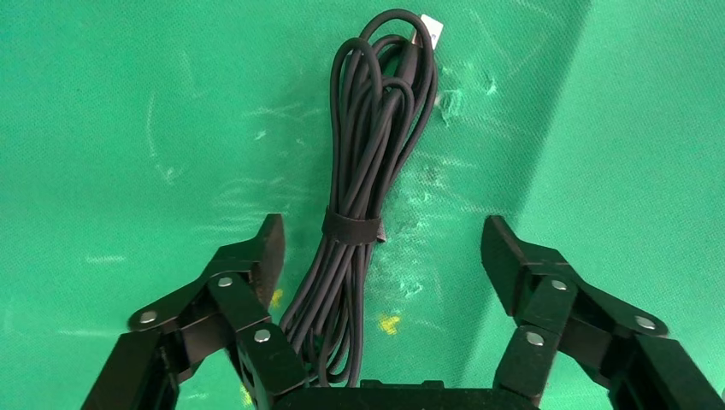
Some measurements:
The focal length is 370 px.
Prompt: Depth estimate for the spot at pixel (351,266), please. [centimeters]
Response: 17.6

Prompt: What's the distance from my viewpoint to the spot at pixel (375,300)? [centimeters]
Response: 19.6

Prompt: Compare the spot at pixel (390,209) with the spot at pixel (343,154): which one is closer to the camera?
Response: spot at pixel (343,154)

